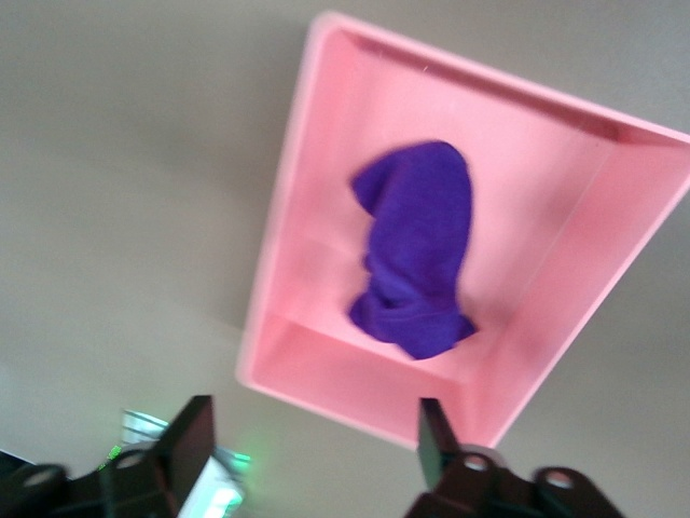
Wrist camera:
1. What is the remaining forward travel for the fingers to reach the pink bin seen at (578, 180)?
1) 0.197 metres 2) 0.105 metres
1
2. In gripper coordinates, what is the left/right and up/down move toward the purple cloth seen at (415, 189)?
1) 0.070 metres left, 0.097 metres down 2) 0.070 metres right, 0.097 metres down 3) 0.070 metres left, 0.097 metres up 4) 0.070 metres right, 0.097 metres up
4
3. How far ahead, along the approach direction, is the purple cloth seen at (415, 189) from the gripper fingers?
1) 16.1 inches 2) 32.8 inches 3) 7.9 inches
3
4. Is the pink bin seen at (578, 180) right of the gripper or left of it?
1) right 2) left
1
